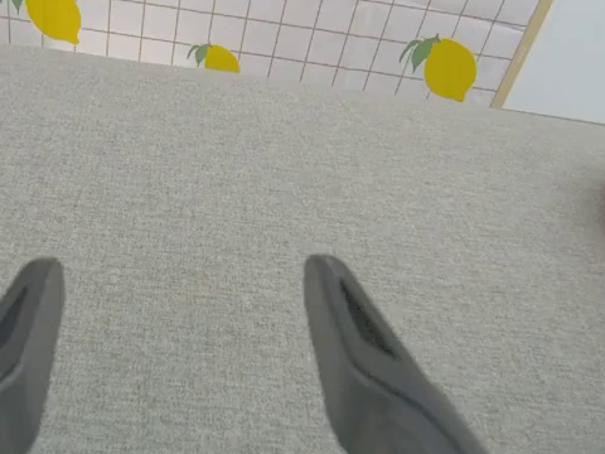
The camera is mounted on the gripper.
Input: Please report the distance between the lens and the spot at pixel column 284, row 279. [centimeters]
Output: about 24.5 centimeters
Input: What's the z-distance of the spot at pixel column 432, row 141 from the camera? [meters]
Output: about 0.368 meters
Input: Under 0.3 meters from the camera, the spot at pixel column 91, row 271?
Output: yep
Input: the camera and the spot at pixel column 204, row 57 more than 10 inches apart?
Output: yep
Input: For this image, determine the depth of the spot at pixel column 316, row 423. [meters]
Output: about 0.197 meters
